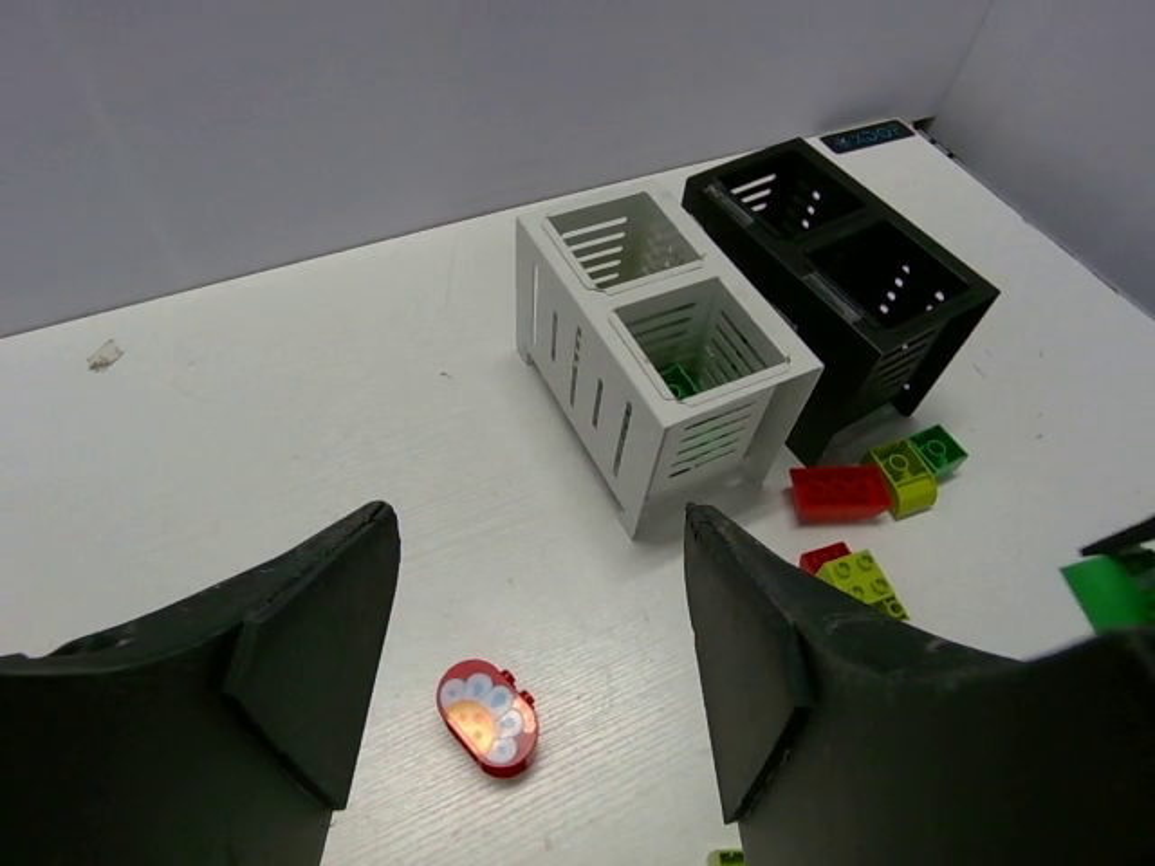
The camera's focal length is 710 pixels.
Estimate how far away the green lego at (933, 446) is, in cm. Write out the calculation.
Real span ≈ 3.4 cm
Edges: (921, 434), (955, 468)
Span in pixels = √((955 − 921)² + (468 − 434)²) = 48 px
Depth = focal length × real span ÷ span in pixels = 710 × 3.4 ÷ 48 = 50.3 cm
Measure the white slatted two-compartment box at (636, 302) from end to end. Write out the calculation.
Real span ≈ 21.4 cm
Edges: (576, 201), (738, 472)
Span in pixels = √((738 − 576)² + (472 − 201)²) = 316 px
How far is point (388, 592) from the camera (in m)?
0.141
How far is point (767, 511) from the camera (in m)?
0.493
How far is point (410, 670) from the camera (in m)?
0.421
